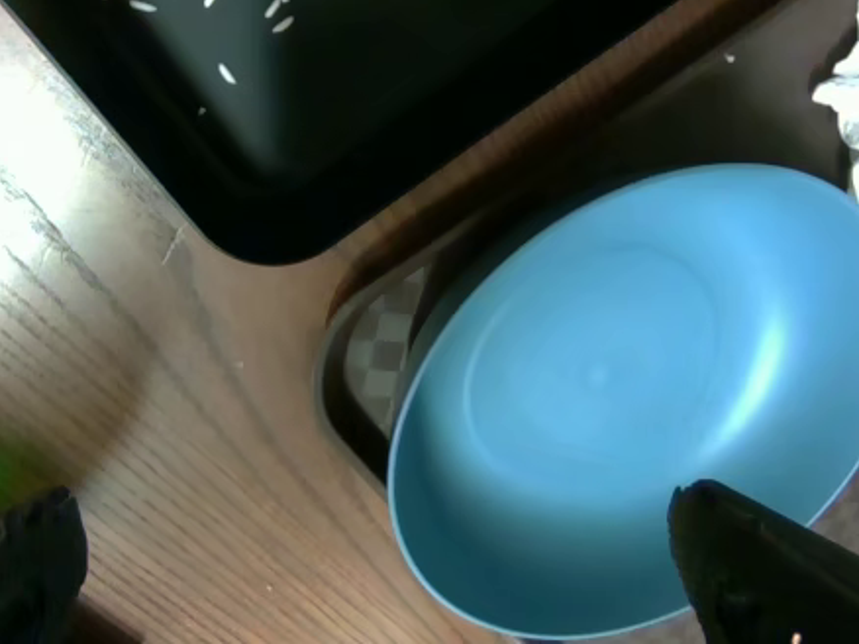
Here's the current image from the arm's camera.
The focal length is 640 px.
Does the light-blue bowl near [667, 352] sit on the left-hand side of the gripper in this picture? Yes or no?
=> no
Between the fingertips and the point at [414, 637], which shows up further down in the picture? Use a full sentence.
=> In the picture, the point at [414, 637] appears further down.
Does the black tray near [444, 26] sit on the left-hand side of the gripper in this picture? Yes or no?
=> no
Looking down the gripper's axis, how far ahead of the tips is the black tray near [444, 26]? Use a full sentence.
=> In the pointing direction, the distance still to close between the jaws and the black tray near [444, 26] is 14.6 cm.
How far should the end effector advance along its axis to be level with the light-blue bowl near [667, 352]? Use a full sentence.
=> In the pointing direction, the distance still to close between the jaws and the light-blue bowl near [667, 352] is 16.1 cm.
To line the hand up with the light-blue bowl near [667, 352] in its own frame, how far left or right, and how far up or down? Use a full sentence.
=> The alignment correction needed for the light-blue bowl near [667, 352] in the gripper's frame is 12.5 cm right and 7.0 cm down.
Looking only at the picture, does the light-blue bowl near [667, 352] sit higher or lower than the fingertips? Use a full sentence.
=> In the picture, the light-blue bowl near [667, 352] appears higher than the fingertips.
